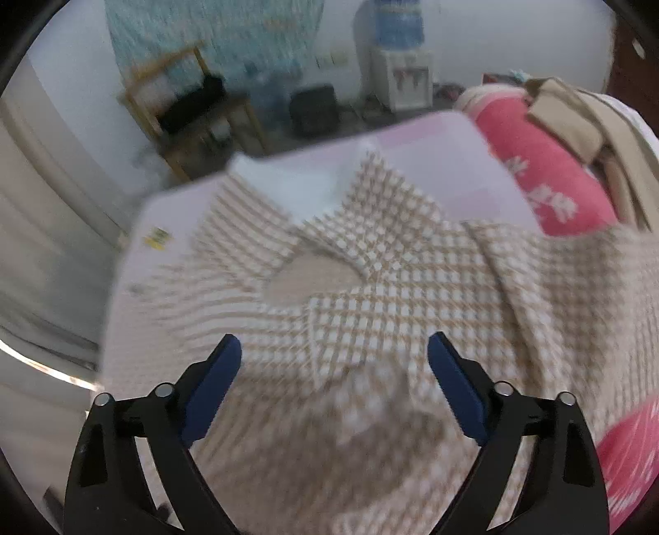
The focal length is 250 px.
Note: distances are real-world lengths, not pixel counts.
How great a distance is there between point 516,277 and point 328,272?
150 mm

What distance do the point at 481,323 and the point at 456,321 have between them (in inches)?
0.77

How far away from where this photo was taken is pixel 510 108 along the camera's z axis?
22.7 cm

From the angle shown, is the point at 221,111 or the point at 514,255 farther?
the point at 221,111

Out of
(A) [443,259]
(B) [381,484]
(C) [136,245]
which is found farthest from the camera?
(C) [136,245]

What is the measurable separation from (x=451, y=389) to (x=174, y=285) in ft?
0.865

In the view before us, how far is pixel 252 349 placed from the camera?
0.639 ft

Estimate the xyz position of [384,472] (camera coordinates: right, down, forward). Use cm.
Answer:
(3.4, 13.8, 13.6)

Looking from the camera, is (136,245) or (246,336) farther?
(136,245)

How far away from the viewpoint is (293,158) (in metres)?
0.276

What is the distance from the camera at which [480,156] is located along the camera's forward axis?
22.0cm

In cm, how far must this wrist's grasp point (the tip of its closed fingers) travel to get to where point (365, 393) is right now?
6.3

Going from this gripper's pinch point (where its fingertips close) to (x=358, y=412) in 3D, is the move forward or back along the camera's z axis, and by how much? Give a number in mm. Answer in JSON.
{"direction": "forward", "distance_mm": 31}

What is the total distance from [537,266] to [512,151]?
17.2cm

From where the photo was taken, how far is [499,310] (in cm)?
15.6

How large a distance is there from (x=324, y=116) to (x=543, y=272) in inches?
47.87

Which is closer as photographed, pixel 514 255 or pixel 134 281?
pixel 514 255

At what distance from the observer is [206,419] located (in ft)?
0.228

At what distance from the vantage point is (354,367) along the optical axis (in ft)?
0.578

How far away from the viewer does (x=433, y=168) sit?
224mm

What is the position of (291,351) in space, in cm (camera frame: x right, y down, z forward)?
(-3.4, 5.9, 19.0)

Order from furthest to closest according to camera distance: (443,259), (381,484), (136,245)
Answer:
(136,245)
(443,259)
(381,484)

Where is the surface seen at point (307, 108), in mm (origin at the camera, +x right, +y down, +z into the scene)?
(-132, -792, 1016)

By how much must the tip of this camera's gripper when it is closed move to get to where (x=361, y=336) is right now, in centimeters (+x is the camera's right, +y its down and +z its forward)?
(1.8, 0.9, 5.7)

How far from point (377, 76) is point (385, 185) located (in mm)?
1307

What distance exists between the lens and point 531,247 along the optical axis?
6.16 inches

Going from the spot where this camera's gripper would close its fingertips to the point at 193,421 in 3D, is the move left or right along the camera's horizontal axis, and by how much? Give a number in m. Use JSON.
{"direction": "left", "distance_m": 0.046}
